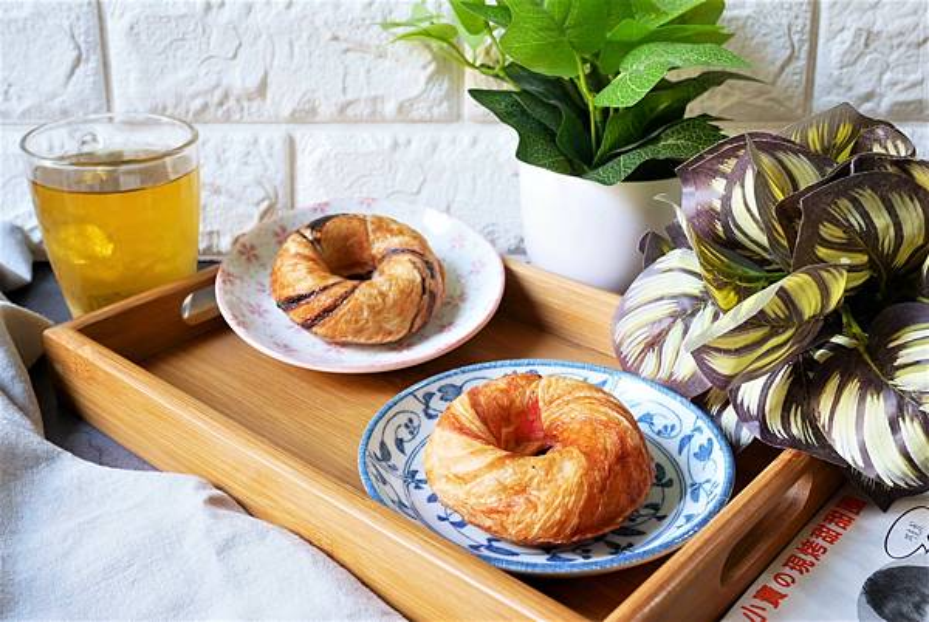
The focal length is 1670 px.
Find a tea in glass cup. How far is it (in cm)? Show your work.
Location: (115, 203)
Endpoints: (110, 115), (121, 299)
Size in pixels = sqrt((121 - 110)^2 + (299 - 115)^2) = 184 px
Actual size ≈ 10.4 cm
Distance = focal length * actual size / size in pixels = 1670 * 10.4 / 184 = 94.4 cm
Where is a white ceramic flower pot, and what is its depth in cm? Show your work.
Location: (590, 225)
Endpoints: (522, 220), (663, 228)
Size in pixels = sqrt((663 - 522)^2 + (228 - 220)^2) = 141 px
Actual size ≈ 8.0 cm
Distance = focal length * actual size / size in pixels = 1670 * 8.0 / 141 = 94.8 cm
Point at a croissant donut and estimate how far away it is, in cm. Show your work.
Location: (539, 460)
Endpoints: (426, 449), (652, 471)
Size in pixels = sqrt((652 - 426)^2 + (471 - 449)^2) = 227 px
Actual size ≈ 10.4 cm
Distance = focal length * actual size / size in pixels = 1670 * 10.4 / 227 = 76.5 cm
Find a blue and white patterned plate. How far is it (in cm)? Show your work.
Location: (621, 548)
Endpoints: (358, 452), (730, 483)
Size in pixels = sqrt((730 - 358)^2 + (483 - 452)^2) = 373 px
Actual size ≈ 18.0 cm
Distance = focal length * actual size / size in pixels = 1670 * 18.0 / 373 = 80.6 cm
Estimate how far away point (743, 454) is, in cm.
83.0
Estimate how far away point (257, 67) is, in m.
1.049
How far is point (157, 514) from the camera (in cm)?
76.9
